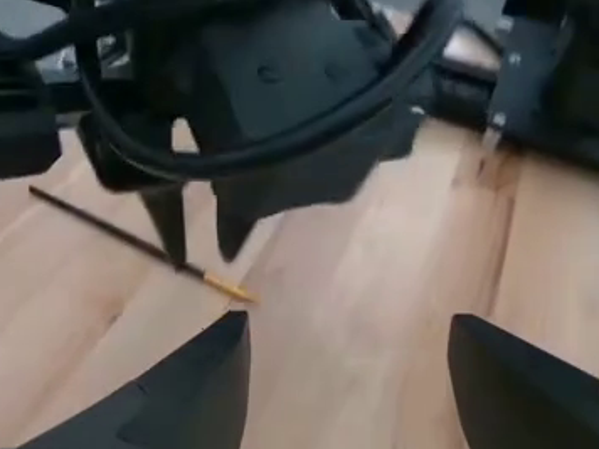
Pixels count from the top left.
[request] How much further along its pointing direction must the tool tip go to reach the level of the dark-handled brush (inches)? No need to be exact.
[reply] 9 in
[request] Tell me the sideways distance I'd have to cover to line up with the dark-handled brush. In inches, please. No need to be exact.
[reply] left: 5 in
